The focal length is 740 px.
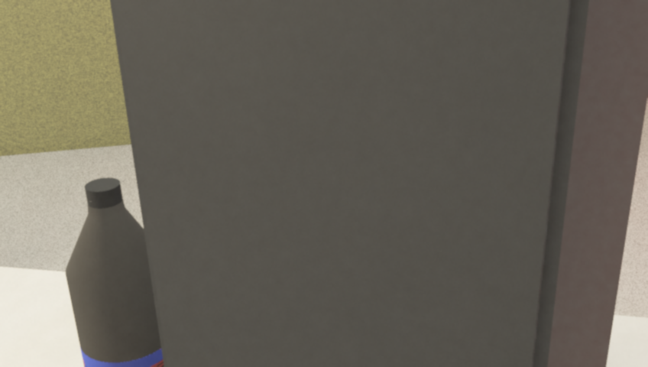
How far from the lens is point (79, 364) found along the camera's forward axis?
912 millimetres

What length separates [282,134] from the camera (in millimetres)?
414

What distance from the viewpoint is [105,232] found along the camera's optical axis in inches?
24.97

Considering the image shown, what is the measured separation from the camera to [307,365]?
473mm

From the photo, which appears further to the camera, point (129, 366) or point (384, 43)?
point (129, 366)

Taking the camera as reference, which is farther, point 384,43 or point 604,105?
point 604,105

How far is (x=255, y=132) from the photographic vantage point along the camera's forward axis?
0.423m

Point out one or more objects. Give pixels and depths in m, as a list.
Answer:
- bottle (112, 284): 0.632 m

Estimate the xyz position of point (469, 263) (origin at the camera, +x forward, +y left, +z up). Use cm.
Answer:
(38.0, -7.5, -4.1)

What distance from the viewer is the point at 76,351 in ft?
3.071

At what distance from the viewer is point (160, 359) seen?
683 mm

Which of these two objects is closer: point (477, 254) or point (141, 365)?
point (477, 254)

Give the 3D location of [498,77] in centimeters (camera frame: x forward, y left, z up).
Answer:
(33.6, -7.9, 4.8)

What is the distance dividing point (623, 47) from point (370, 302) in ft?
0.653

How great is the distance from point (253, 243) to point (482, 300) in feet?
0.485

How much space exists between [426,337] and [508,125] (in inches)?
5.41

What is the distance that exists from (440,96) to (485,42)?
0.035 meters

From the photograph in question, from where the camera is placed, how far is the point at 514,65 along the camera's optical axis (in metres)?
0.330
